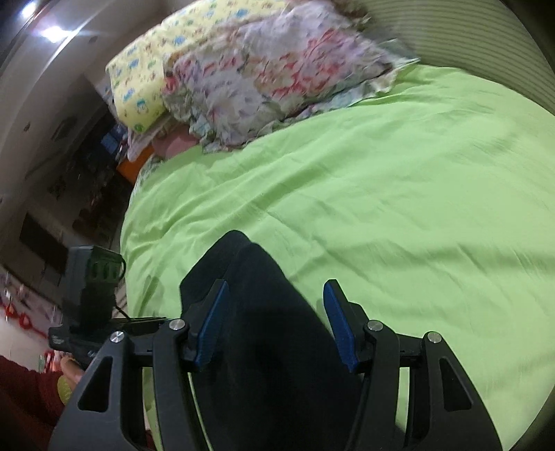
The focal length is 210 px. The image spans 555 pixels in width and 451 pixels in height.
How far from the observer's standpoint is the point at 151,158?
0.50m

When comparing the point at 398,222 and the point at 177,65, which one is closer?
the point at 398,222

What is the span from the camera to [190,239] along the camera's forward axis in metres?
0.28

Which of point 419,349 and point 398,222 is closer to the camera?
point 419,349

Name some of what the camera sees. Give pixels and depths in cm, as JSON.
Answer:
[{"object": "pants", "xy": [271, 329], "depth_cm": 15.4}, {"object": "yellow patterned pillow", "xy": [145, 69], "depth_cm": 30.2}]

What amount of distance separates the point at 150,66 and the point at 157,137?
181 millimetres

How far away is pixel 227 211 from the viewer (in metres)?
0.27

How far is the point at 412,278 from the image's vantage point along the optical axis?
13.1cm

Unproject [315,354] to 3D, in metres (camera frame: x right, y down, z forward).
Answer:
(0.029, 0.090, 0.134)

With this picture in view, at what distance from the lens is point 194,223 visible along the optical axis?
291mm

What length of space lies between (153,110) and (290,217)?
1.195 ft

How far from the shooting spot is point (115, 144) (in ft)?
10.33

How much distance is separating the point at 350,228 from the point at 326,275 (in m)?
0.05

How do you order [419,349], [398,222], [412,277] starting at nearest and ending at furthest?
[419,349]
[412,277]
[398,222]

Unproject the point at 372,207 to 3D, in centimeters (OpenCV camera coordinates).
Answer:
(8.6, -1.9, 17.6)

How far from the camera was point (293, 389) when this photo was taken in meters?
0.12

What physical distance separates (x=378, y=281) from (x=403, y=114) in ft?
0.68

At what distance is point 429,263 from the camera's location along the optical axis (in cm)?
12.7
